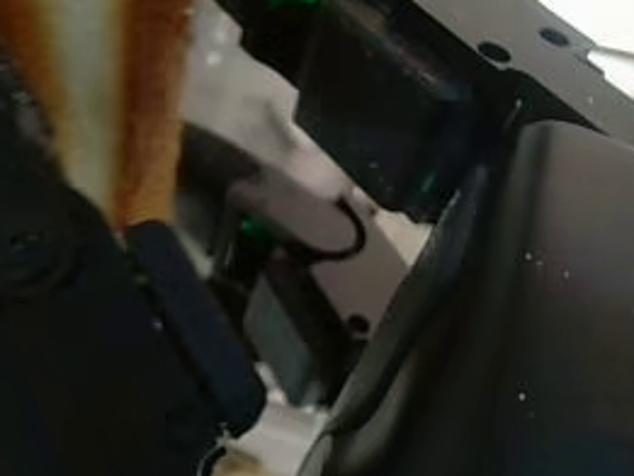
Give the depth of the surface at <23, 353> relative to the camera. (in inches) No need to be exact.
3 in.
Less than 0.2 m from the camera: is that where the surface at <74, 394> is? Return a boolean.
True
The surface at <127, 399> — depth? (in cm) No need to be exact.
7 cm.
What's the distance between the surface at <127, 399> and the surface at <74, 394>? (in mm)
5 mm.
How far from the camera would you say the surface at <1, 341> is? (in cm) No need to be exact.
7 cm.
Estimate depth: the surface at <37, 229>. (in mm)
74 mm.
